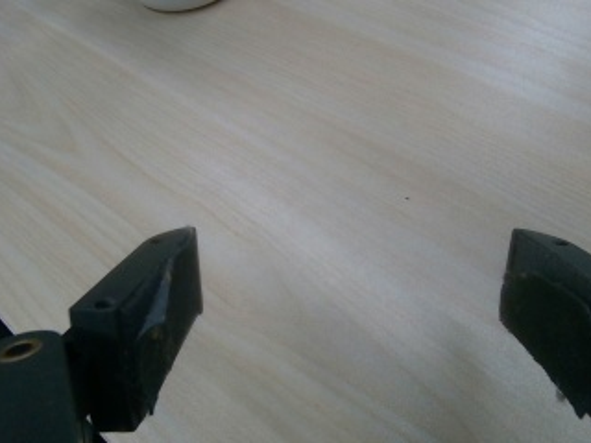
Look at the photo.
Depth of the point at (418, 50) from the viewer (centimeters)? Somewhere near 18.5cm.
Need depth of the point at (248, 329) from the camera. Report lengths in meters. Looks like 0.134m.
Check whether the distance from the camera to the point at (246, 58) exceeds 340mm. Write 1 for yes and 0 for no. 0
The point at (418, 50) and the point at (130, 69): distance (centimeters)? Roughly 14.2cm in a straight line.
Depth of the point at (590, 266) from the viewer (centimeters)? Approximately 7.2cm.
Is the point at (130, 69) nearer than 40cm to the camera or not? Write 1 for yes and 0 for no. 1
